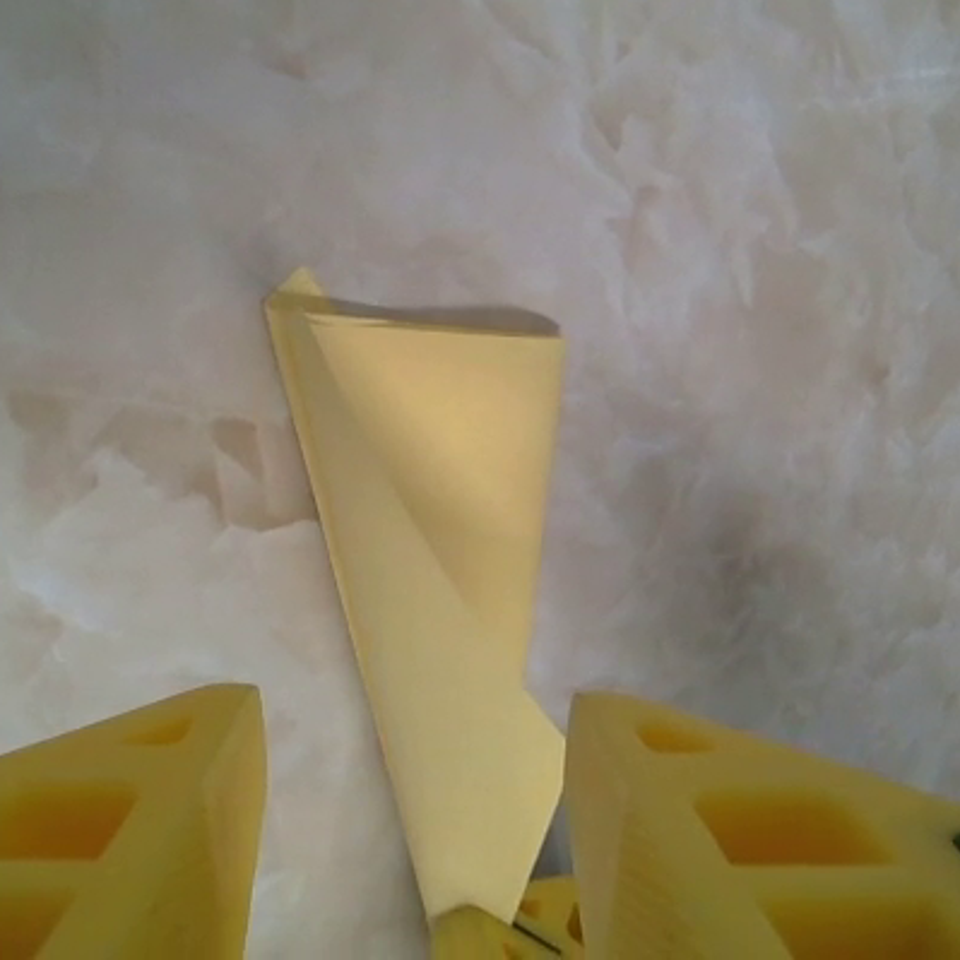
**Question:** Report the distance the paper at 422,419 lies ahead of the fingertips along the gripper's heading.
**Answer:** Approximately 105 mm

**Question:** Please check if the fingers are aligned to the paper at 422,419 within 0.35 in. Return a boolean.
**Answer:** False

